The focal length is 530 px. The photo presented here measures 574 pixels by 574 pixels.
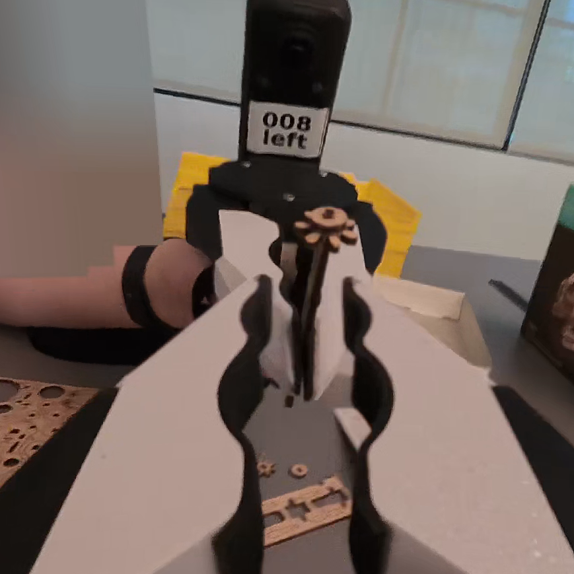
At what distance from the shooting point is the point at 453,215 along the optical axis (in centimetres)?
319.8

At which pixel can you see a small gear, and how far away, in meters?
(325, 228), 0.144 meters

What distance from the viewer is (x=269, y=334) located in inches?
5.22

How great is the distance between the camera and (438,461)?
76 mm

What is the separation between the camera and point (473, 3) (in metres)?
2.88

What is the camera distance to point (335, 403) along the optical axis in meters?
0.41

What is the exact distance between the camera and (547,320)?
55.0 cm

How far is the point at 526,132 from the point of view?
3.14m
